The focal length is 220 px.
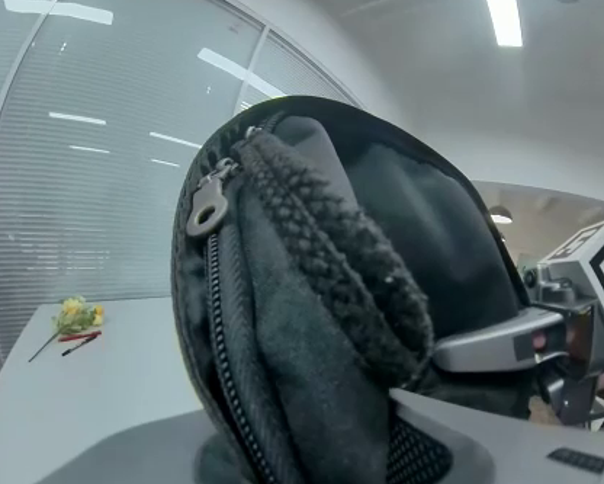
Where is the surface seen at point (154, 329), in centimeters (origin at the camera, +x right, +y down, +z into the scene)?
(-55.0, 29.4, 70.1)

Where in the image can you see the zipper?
[228, 352]

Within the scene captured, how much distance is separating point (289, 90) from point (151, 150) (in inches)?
36.09

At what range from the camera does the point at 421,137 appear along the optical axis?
246.3 cm

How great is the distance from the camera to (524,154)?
65.23 inches

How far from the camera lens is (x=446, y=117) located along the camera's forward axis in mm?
2280

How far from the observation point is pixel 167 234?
0.992 meters

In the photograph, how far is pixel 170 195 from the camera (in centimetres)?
98.4

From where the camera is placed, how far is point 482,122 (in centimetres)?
197.9

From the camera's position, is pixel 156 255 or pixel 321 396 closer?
pixel 321 396

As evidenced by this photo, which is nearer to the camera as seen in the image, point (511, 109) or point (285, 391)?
point (285, 391)

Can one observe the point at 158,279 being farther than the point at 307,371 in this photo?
Yes

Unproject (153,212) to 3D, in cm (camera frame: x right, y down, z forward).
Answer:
(-67.7, -14.9, 93.9)

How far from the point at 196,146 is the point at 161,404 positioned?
1.063m

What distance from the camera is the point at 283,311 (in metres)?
0.085

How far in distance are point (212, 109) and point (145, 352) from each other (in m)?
1.101

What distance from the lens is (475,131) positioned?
203.6 cm

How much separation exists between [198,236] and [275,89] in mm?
1498
